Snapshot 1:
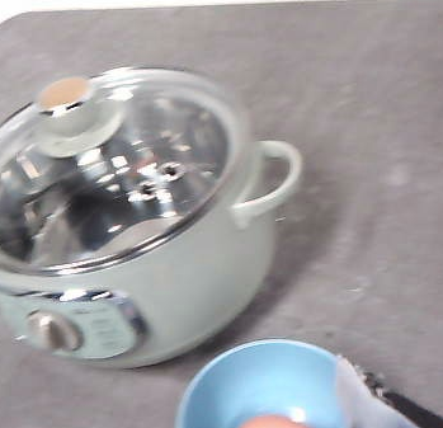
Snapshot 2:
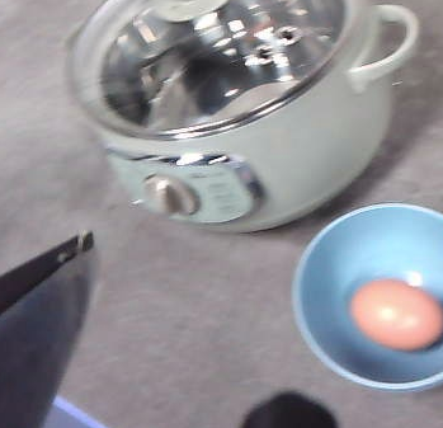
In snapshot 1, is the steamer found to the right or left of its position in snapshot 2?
left
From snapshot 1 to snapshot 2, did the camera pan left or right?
left
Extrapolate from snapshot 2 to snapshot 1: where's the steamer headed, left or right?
left
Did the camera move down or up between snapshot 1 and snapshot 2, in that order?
down
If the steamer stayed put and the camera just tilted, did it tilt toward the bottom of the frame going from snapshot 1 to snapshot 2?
yes
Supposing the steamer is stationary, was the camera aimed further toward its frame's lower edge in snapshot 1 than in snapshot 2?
no
